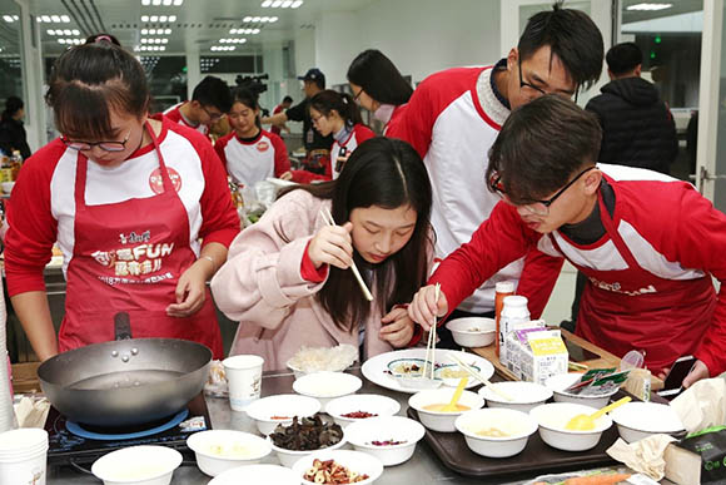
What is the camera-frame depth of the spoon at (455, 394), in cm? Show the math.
Edges: (466, 378), (449, 411)
Physical size across the view ≈ 7.3 cm
Size in pixels = sqrt((466 - 449)^2 + (411 - 378)^2) = 37 px
Focal length ≈ 690 px
Depth = focal length * physical size / size in pixels = 690 * 7.3 / 37 = 136.1 cm
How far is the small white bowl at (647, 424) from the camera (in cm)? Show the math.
Edges: (616, 427), (679, 417)
Physical size across the view ≈ 11.6 cm
Size in pixels = sqrt((679 - 616)^2 + (427 - 417)^2) = 64 px
Depth = focal length * physical size / size in pixels = 690 * 11.6 / 64 = 125.1 cm
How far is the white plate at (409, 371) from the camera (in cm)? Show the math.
Edges: (362, 376), (491, 363)
Physical size across the view ≈ 30.7 cm
Size in pixels = sqrt((491 - 362)^2 + (376 - 363)^2) = 130 px
Depth = focal length * physical size / size in pixels = 690 * 30.7 / 130 = 162.9 cm
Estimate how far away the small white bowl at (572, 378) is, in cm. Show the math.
Edges: (545, 381), (615, 393)
Physical size across the view ≈ 14.3 cm
Size in pixels = sqrt((615 - 545)^2 + (393 - 381)^2) = 71 px
Depth = focal length * physical size / size in pixels = 690 * 14.3 / 71 = 139.0 cm
